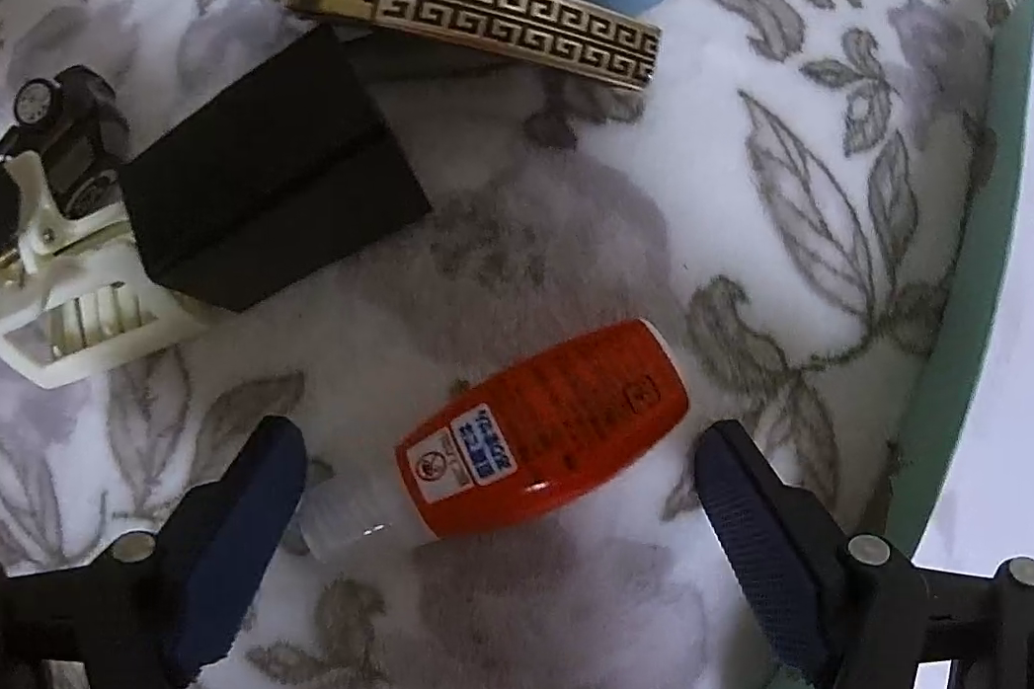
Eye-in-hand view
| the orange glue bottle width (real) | 0.025 m |
